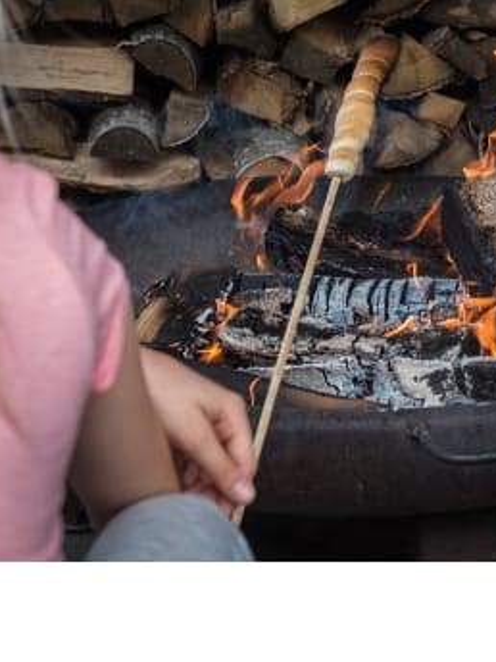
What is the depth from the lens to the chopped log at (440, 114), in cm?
251.0
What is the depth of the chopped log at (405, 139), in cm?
252.3
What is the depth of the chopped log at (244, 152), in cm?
258.8
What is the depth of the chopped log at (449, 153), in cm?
257.6
